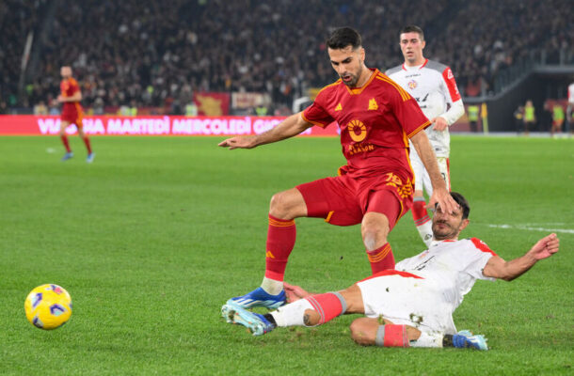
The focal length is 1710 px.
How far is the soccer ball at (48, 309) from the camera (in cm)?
910.9
